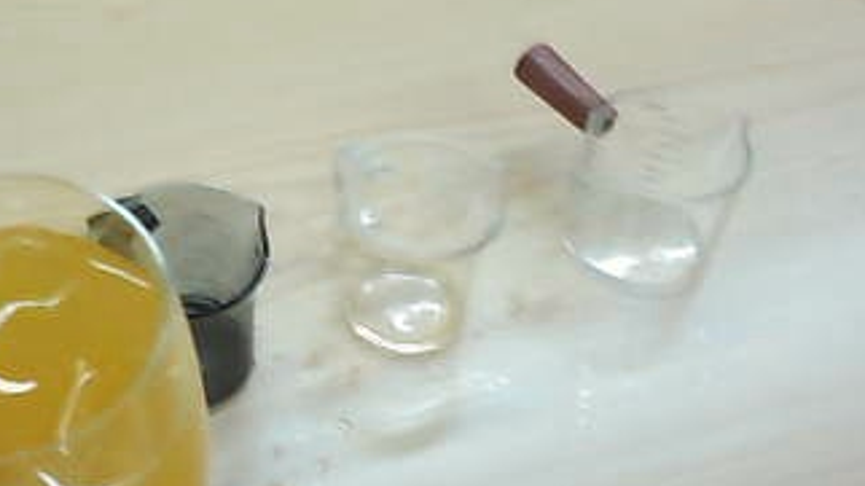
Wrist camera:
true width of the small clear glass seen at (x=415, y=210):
54 millimetres
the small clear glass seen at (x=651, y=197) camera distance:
510 millimetres
